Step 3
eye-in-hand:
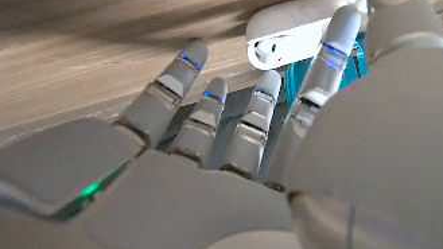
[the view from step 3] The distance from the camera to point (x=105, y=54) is 17 cm.
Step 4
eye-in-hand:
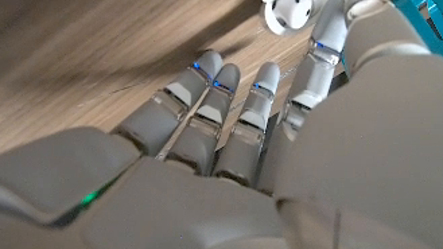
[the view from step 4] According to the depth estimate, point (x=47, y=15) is 10 cm from the camera.
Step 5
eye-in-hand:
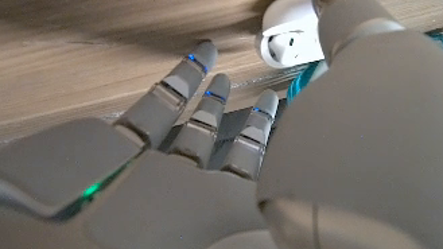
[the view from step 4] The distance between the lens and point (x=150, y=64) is 16 cm.
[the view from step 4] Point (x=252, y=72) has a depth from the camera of 26 cm.
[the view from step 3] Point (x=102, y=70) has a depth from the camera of 20 cm.
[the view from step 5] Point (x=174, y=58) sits 20 cm from the camera.
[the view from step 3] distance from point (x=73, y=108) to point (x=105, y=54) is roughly 16 cm
